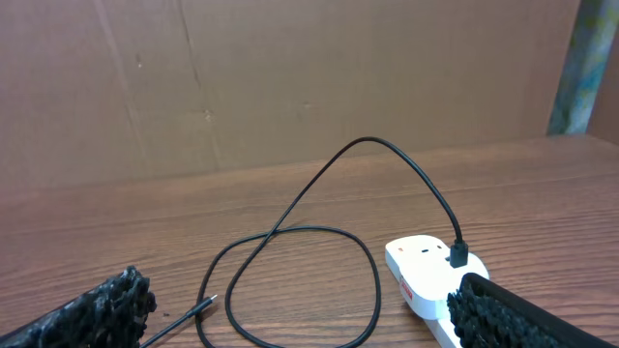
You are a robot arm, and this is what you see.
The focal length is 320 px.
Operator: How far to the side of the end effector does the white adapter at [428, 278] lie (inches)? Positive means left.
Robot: -3.9
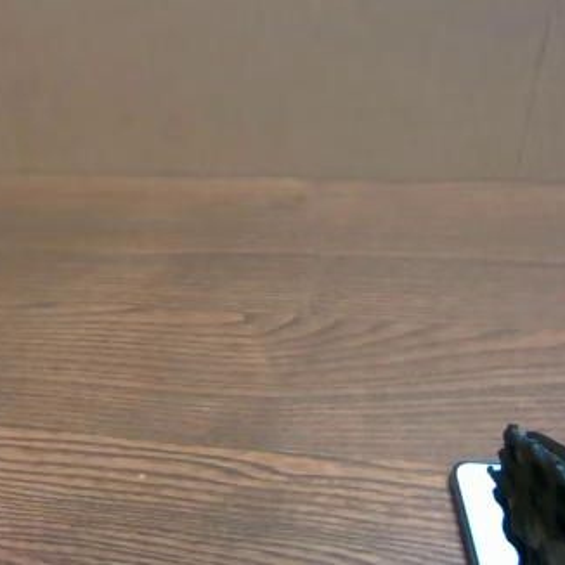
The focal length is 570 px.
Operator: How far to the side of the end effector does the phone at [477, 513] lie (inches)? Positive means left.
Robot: -4.4
